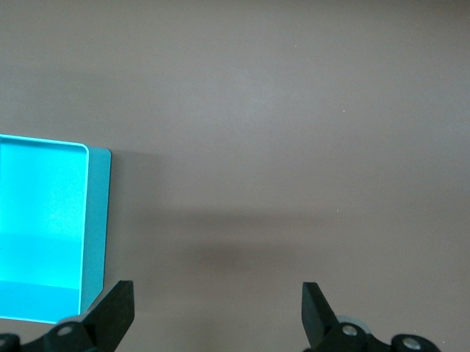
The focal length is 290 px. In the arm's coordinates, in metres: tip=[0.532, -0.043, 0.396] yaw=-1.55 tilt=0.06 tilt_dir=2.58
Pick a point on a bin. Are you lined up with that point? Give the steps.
Bin: pixel (96, 221)
Where the gripper would land: (238, 184)
Offset right in the image ≈ -0.250 m
Offset up in the image ≈ -0.051 m
Image right, in the arm's axes = (cos(yaw), sin(yaw)) = (cos(-1.55), sin(-1.55)) = (0.021, -1.000)
Image up, in the arm's axes = (-sin(yaw), cos(yaw)) = (1.000, 0.021)
Move = offset right · image right + offset up · image up = -0.250 · (0.021, -1.000) + (-0.051) · (1.000, 0.021) = (-0.056, 0.249) m
New position = tip + move = (0.532, -0.043) + (-0.056, 0.249) = (0.476, 0.206) m
Distance to move = √((-0.056)² + 0.249²) = 0.255 m
Lined up (within 0.02 m)? 0.255 ≥ 0.02, so no
